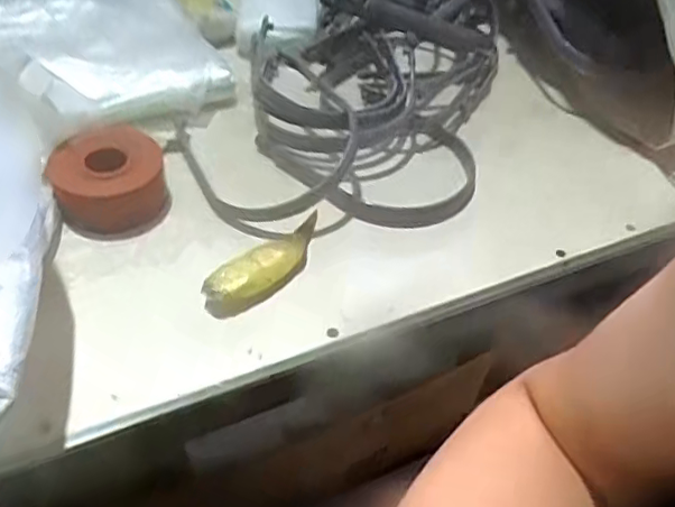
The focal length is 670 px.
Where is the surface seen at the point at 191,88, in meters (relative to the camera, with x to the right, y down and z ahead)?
(-0.158, -0.178, 0.719)

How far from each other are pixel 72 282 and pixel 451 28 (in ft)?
1.68

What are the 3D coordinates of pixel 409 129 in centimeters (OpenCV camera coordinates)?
(8.1, -13.8, 74.2)

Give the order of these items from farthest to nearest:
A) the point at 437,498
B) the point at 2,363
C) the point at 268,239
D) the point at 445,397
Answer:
1. the point at 445,397
2. the point at 268,239
3. the point at 2,363
4. the point at 437,498

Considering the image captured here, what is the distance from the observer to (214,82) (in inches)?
29.75

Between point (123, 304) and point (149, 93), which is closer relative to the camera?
point (123, 304)

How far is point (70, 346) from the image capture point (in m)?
0.52

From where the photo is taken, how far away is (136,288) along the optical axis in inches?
22.39

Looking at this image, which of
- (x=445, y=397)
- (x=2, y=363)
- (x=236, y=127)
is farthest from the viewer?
(x=445, y=397)

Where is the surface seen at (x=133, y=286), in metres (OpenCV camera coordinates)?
(-0.174, 0.028, 0.569)

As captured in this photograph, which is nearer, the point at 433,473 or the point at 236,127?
the point at 433,473

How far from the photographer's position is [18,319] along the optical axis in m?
0.41

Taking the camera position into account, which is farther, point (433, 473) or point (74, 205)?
point (74, 205)

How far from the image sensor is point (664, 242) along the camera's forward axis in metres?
0.67

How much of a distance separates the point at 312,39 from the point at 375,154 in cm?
21.1

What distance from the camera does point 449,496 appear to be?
1.040 feet

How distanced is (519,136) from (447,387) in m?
0.32

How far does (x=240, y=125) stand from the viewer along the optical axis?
2.340 feet

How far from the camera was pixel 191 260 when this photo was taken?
59.1cm

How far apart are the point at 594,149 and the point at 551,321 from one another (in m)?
0.20

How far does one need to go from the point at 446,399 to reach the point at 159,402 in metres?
0.45

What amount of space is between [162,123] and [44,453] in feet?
1.22

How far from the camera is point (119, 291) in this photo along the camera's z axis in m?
0.56
